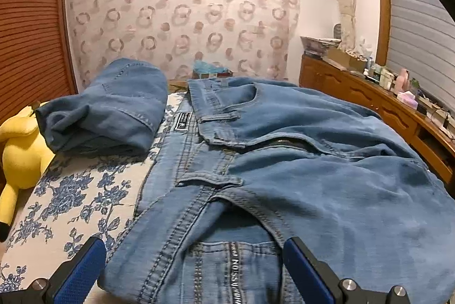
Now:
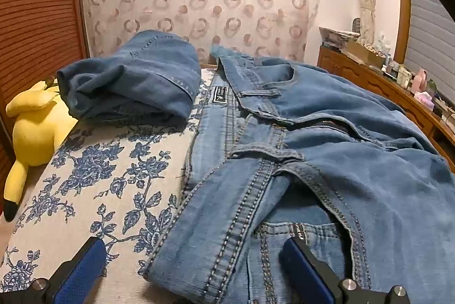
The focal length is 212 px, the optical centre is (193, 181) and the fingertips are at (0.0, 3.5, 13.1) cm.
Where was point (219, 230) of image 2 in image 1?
[154, 250]
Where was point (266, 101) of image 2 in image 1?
[224, 124]
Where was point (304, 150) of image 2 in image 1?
[251, 173]
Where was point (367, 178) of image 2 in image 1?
[318, 194]
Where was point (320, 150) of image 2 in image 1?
[267, 171]
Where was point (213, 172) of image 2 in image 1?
[158, 201]
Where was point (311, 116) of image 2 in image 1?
[265, 137]
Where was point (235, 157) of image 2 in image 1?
[180, 185]
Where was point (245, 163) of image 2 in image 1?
[187, 190]
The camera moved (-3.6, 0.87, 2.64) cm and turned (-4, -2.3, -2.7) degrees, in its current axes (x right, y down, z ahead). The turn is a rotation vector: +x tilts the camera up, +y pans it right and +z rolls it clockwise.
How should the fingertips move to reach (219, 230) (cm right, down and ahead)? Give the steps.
Same point in image 1: (154, 250)
Lens distortion: small
Corrected for the turn = (154, 250) rotated by (4, 2.3, 2.7) degrees = (161, 232)
Shift in x = 161 − 219 = -58 px
Pixels from centre = 161 − 193 = -32 px
Depth = (focal length × move right − pixels from centre × move ahead) / shift = (212 × (-3.6) − (-32) × 2.64) / (-58) = (-763.2 − (-84.48)) / (-58) = -678.72 / (-58) = 11.7 cm
Right of the camera = (x − centre x) × depth / focal length = (219 − 193) × 11.7 / 212 = 1.4 cm
Down from the camera = (y − centre y) × depth / focal length = (230 − 181) × 11.7 / 212 = 2.7 cm
From the fingertips = (right, down, depth) − fingertips = (1.4, 2.7, 11.7) − (0.0, 3.5, 13.1) = (1.4, -0.8, -1.4) cm
If I closed now, would that point be between the fingertips? maybe
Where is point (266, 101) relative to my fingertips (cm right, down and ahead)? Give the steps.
Same point in image 1: (224, 124)
Lens distortion: too large to triangulate
Estimated depth ≈ 24.8 cm
Right of the camera ≈ 9.4 cm
Down from the camera ≈ -10.3 cm
From the fingertips = (right, down, depth) − fingertips = (9.4, -10.3, 24.8) − (0.0, 3.5, 13.1) = (9.4, -13.8, 11.7) cm
If I closed now, would that point be between the fingertips? no
